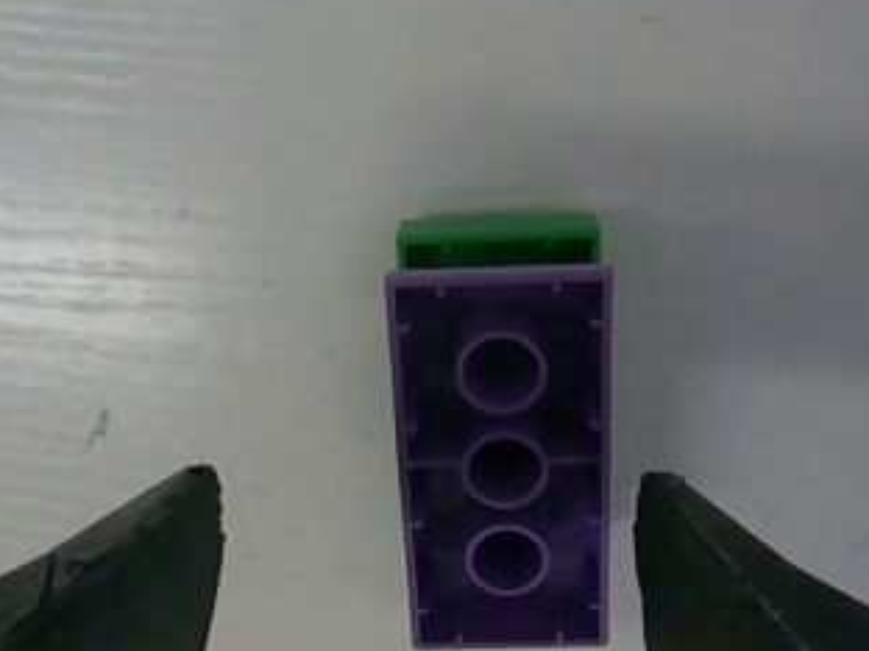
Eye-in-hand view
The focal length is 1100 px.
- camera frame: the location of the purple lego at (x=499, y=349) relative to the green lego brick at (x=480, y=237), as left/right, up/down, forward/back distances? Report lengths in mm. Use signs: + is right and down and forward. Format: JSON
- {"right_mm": 3, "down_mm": 18, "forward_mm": -8}
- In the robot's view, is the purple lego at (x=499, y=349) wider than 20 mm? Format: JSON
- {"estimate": true}
